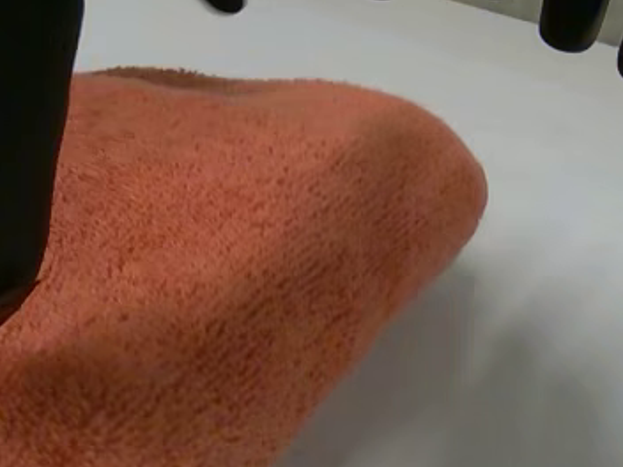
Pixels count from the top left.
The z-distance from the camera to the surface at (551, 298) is 10.3 inches.
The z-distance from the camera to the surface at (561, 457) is 7.8 inches.
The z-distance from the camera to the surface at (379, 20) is 22.9 inches.
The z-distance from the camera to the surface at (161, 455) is 5.5 inches.
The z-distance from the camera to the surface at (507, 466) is 7.6 inches.
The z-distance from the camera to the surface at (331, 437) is 7.8 inches.
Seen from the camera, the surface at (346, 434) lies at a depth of 7.8 inches.
